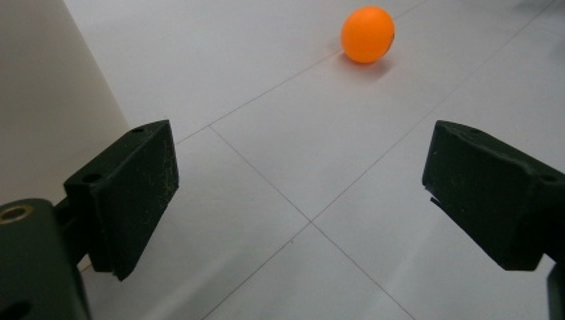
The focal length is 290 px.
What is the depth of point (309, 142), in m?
0.181
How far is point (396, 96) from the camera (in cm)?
21.0
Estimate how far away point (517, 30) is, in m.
0.276
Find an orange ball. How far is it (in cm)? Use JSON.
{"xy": [368, 30], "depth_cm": 20.6}
